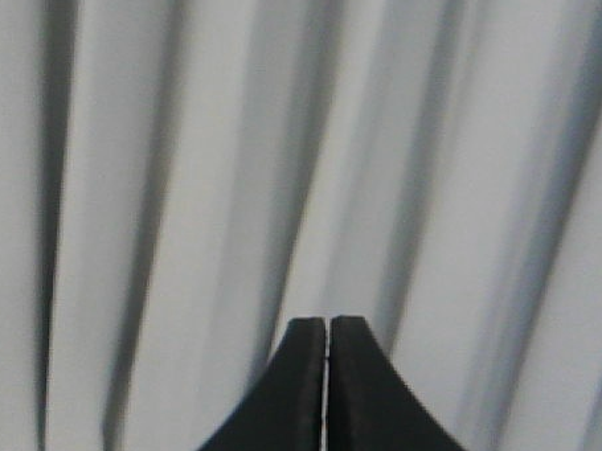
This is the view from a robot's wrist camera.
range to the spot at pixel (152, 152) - 23.9 in
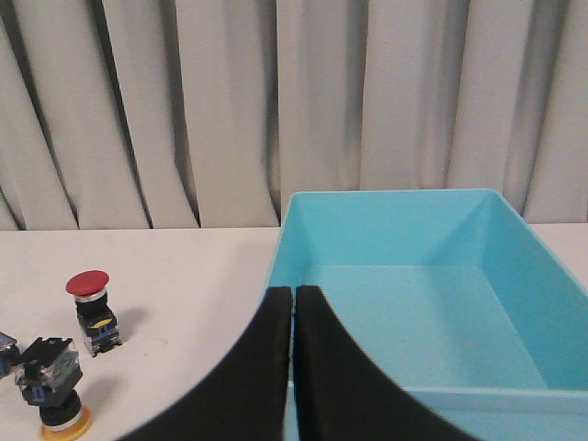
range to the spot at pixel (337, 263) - 22.5 in
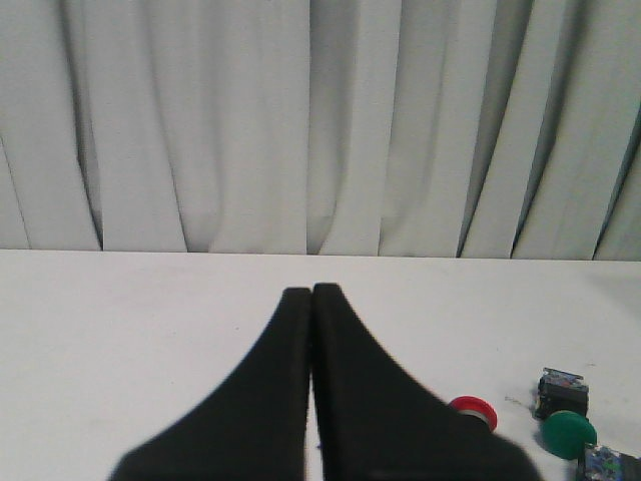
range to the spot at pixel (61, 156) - 23.4 in
